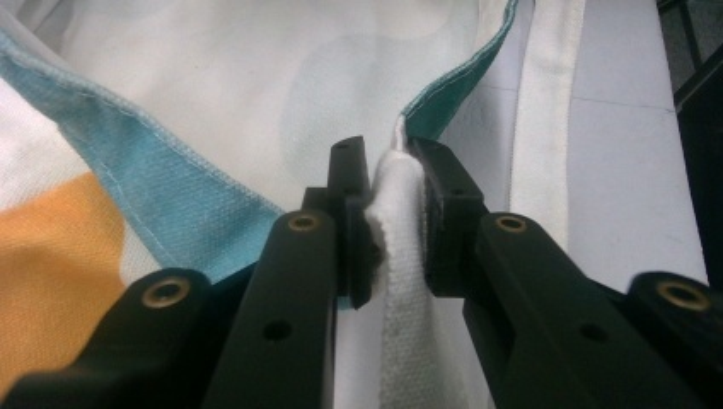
Need depth of the spot at x=502, y=201 from the camera. No need to be exact. 0.16 m
Please report the distance between the lens and the spot at x=306, y=225. No need to be exact. 0.08 m
the depth at the spot at x=190, y=144? No need to be exact. 0.16 m
Say the depth of the spot at x=86, y=67. No need to be exact. 0.18 m
Is the spot at x=575, y=229 at less than 0.084 m from the camera? Reply YES or NO. NO
How far is the spot at x=190, y=144 from the spot at x=312, y=72? No need to be exact. 0.06 m
